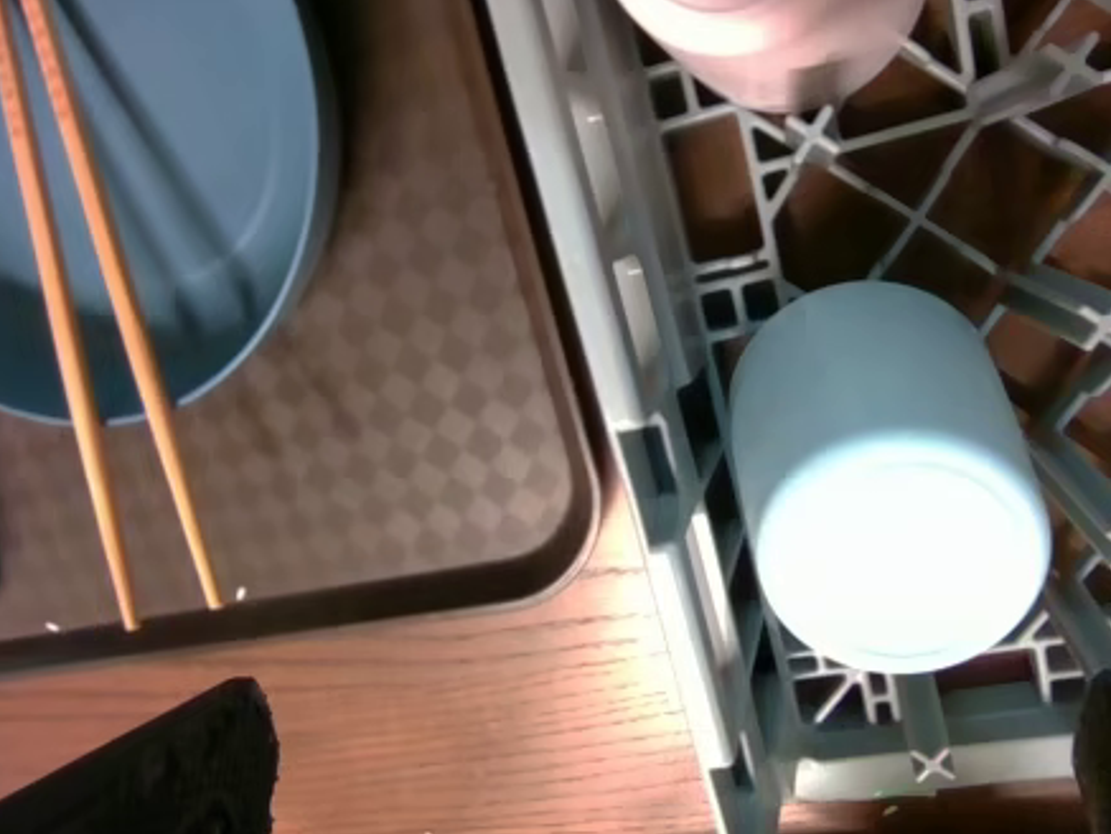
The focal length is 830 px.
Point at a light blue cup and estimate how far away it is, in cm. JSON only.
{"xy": [886, 484], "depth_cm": 17.8}
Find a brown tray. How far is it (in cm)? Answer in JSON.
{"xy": [390, 464], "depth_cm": 31.5}
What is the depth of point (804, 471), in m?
0.181
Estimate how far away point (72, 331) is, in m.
0.271
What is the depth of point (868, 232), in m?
0.261
